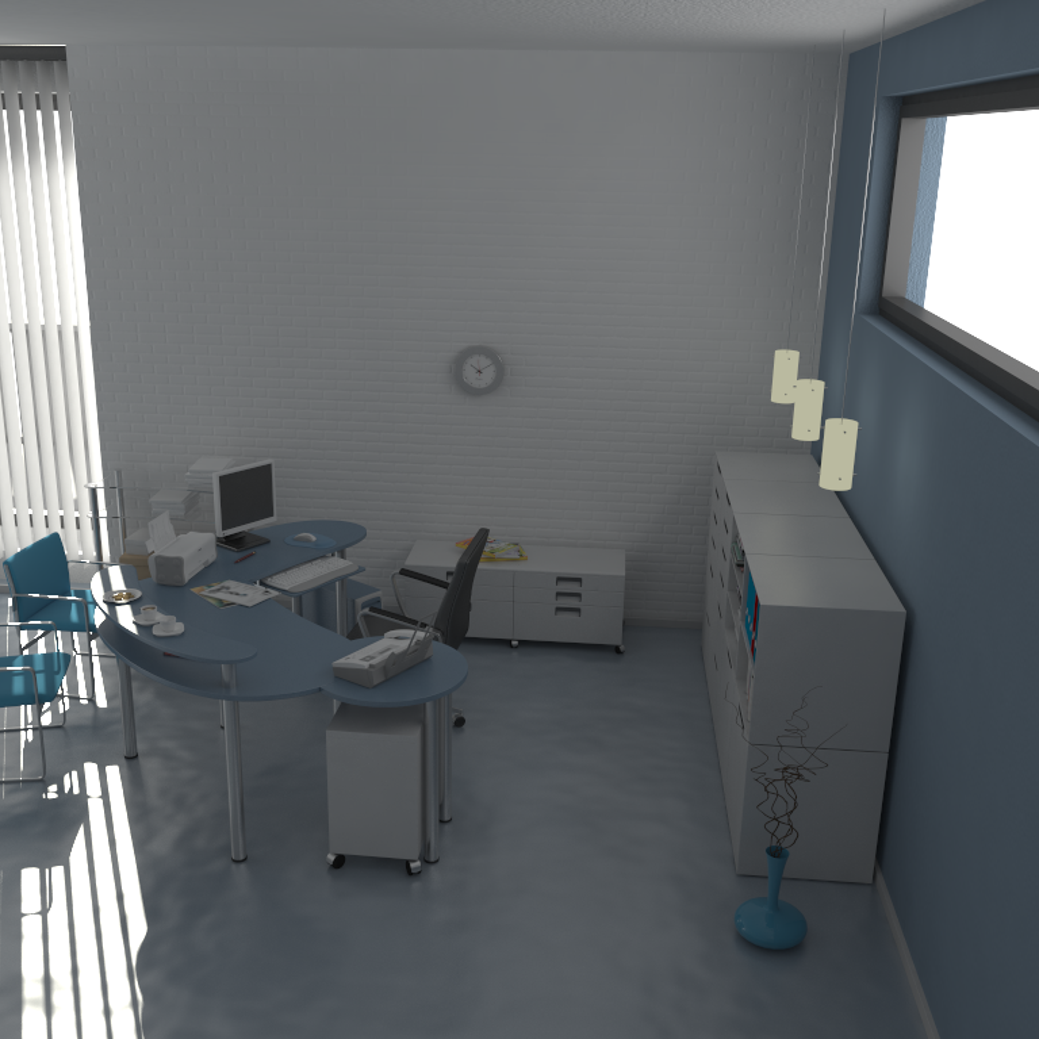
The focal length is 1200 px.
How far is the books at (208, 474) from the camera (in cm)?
689.0
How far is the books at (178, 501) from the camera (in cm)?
696.7
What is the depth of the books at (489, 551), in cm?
686.2
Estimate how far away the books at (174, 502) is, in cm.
697.7
